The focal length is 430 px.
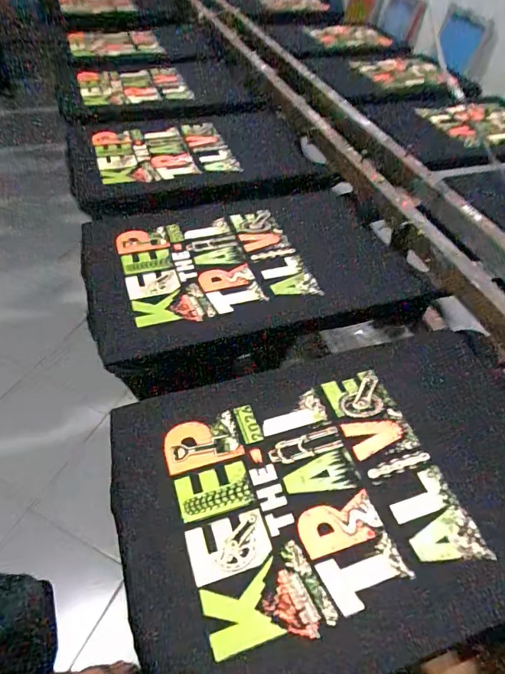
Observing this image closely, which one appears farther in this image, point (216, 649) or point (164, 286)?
point (164, 286)

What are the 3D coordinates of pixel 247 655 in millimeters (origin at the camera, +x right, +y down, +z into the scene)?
(-5, 328, 447)

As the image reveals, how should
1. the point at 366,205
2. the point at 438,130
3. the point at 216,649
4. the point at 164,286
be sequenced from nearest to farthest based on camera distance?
the point at 216,649 < the point at 164,286 < the point at 366,205 < the point at 438,130

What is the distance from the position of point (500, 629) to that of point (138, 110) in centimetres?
123.4

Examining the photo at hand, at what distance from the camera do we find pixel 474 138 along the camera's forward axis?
1.243m

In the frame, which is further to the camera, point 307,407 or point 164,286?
point 164,286

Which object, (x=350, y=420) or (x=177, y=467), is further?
(x=350, y=420)

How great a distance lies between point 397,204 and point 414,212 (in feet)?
0.142

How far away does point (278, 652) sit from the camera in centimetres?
44.9

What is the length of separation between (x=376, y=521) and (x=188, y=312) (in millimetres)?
432

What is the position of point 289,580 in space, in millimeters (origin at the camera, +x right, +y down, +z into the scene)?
(42, 278, 495)

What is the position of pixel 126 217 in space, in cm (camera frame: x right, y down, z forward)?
(-28.9, -27.5, 99.4)

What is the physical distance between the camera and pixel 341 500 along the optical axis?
0.560 meters

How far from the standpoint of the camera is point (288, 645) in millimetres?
454

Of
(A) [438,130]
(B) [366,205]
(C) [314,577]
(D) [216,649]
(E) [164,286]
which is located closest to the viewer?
(D) [216,649]

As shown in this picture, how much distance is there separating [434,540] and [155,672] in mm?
346

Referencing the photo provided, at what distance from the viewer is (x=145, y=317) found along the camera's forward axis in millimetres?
740

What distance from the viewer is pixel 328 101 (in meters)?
1.094

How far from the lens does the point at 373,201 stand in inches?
39.15

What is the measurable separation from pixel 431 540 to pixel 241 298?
0.474m

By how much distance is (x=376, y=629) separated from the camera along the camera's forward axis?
0.468 m

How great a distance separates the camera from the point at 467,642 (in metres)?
0.470

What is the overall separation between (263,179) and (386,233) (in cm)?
33.4
